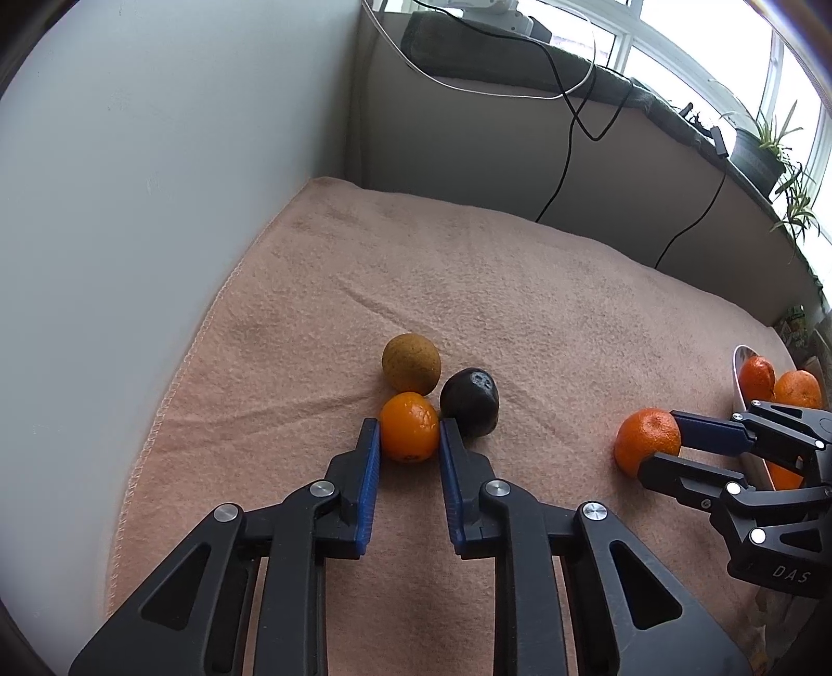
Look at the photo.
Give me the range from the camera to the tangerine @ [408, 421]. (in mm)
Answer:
111
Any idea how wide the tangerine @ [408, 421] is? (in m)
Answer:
0.021
